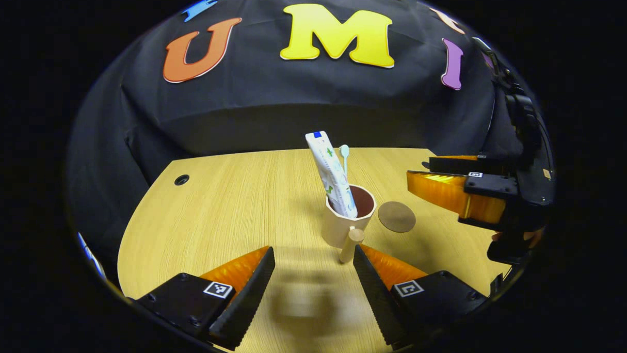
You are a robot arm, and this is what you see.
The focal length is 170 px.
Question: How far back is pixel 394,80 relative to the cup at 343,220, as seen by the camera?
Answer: 15.7 cm

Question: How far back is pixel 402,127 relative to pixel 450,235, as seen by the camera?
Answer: 21.7 cm

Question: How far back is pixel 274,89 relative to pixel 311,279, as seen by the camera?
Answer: 14.9 cm

